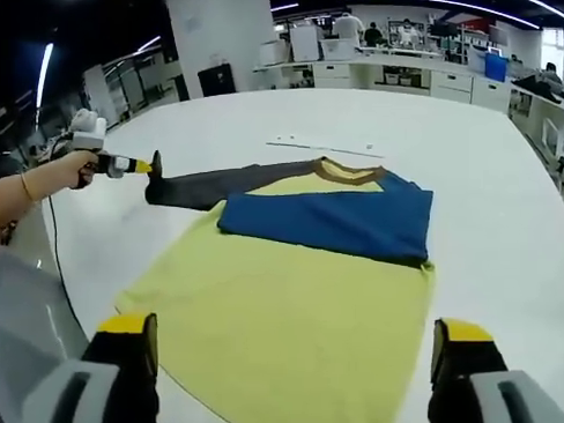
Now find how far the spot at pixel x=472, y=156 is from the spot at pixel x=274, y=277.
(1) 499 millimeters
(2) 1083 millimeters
1
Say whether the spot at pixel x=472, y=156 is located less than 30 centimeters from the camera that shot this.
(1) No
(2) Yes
1
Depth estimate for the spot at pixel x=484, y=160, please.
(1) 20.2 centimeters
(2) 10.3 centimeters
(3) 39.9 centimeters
3
